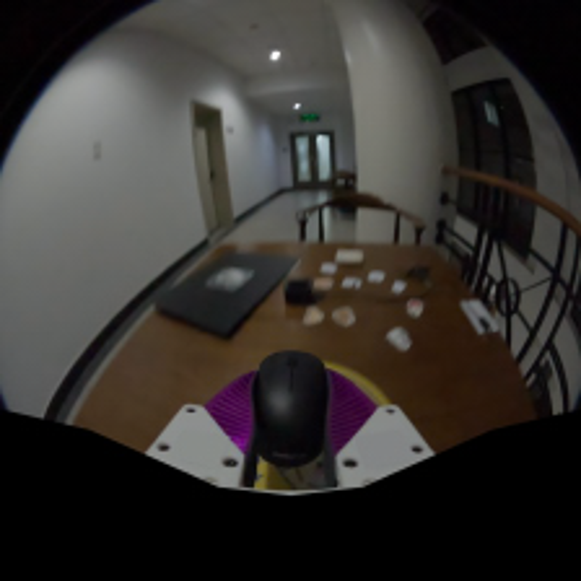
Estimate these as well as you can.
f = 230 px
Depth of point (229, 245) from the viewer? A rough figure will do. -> The distance between the camera and point (229, 245) comes out to 28 in.
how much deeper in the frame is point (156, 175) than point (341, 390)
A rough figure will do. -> The distance from the camera to point (156, 175) exceeds that to point (341, 390) by 63 in.
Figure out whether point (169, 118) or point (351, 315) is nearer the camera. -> Weighing point (351, 315) against point (169, 118) for camera distance, the nearer is point (351, 315).
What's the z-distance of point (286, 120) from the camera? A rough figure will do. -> The distance between the lens and point (286, 120) is 190 in.
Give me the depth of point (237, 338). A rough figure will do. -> In this image, the depth of point (237, 338) is roughly 14 in.
